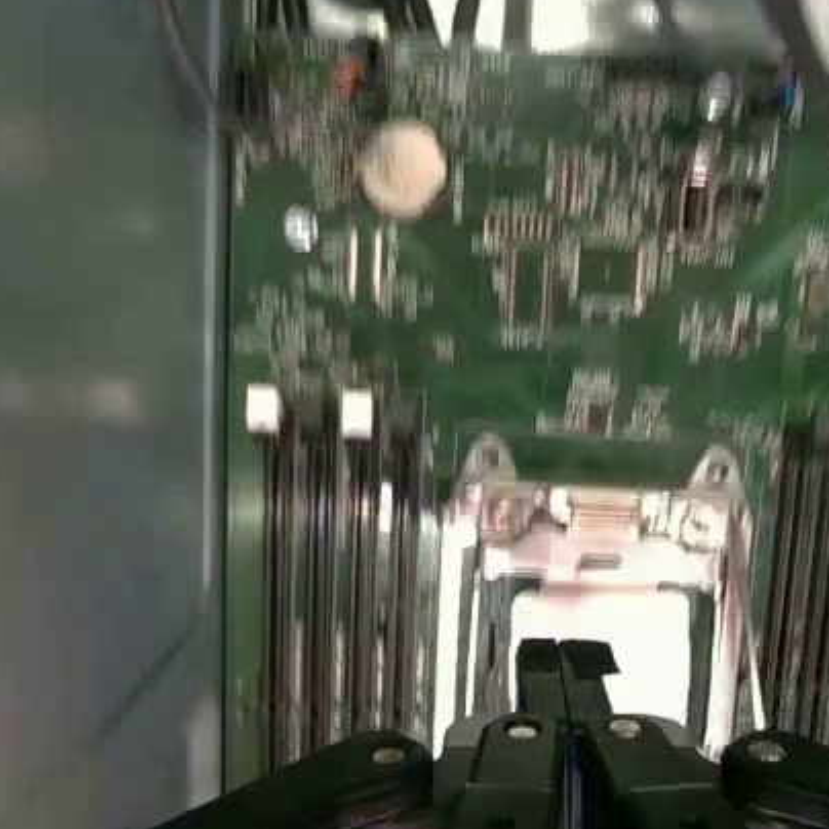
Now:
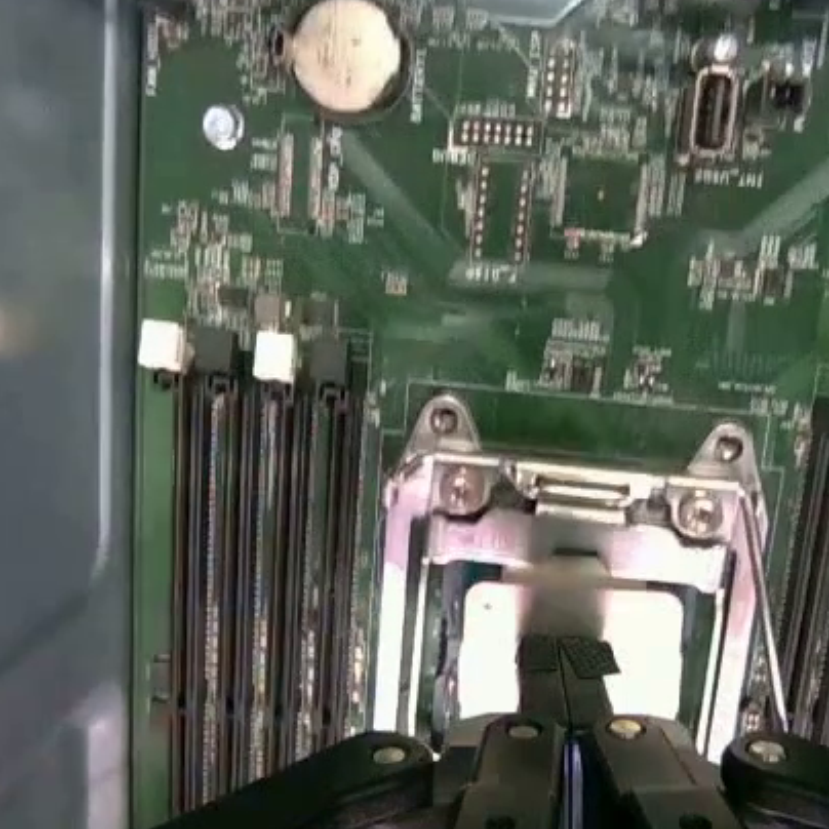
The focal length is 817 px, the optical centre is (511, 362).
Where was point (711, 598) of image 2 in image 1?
[709, 595]
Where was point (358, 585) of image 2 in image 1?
[419, 600]
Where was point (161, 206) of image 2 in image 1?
[247, 294]
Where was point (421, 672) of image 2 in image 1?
[476, 671]
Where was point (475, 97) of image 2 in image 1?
[503, 199]
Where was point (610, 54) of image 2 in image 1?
[610, 163]
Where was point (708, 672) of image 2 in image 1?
[712, 653]
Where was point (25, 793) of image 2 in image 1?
[160, 786]
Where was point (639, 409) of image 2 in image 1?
[644, 442]
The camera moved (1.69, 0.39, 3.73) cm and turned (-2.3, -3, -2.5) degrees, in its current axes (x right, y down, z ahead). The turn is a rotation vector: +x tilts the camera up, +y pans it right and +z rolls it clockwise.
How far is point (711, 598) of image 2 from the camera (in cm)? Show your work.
Match in image 1: (709, 595)
Lens distortion: small
Without the rotation = (709, 595) rotated by (2.3, 3, 2.5) degrees = (743, 572)
Parallax in x = 743 − 711 = 32 px
Pixels from centre = 743 − 511 = 232 px
Depth = (focal length × move right − pixels from centre × move ahead) ÷ parallax = (817 × 1.69 − 232 × 3.73) ÷ 32 = (1380.73 − 865.36) ÷ 32 = 515.37 ÷ 32 = 16.1 cm
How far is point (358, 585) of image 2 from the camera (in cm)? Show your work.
Match in image 1: (419, 600)
Lens distortion: small
Without the rotation = (419, 600) rotated by (2.3, 3, 2.5) degrees = (453, 561)
Parallax in x = 453 − 358 = 95 px
Pixels from centre = 453 − 511 = -58 px
Depth = (focal length × move right − pixels from centre × move ahead) ÷ parallax = (817 × 1.69 − (-58) × 3.73) ÷ 95 = (1380.73 − (-216.34)) ÷ 95 = 1597.07 ÷ 95 = 16.8 cm
